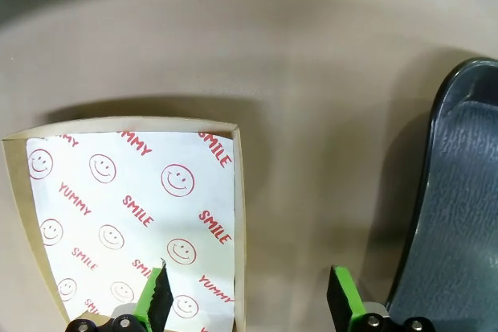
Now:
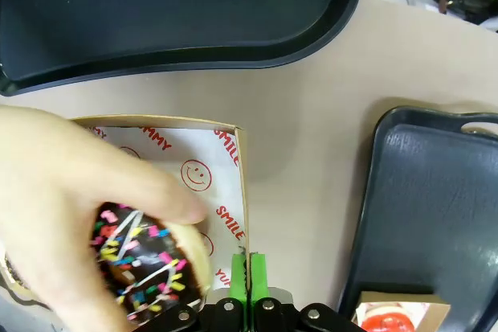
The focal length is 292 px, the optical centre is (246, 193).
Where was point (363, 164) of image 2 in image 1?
[398, 183]
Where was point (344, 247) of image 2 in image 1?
hidden
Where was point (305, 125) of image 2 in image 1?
[275, 105]
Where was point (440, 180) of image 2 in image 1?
out of view
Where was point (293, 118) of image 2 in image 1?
[248, 91]
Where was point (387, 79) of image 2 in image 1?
[439, 10]
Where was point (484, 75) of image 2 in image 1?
out of view
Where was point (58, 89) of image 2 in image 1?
out of view
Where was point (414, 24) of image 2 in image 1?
out of view
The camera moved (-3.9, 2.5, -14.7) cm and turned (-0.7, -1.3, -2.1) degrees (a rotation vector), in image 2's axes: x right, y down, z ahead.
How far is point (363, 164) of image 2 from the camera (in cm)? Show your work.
In image 1: (398, 183)
Lens distortion: too large to triangulate
Depth ≈ 27.5 cm
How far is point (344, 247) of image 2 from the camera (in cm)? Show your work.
In image 1: hidden, so can't triangulate
Depth ≈ 31.5 cm
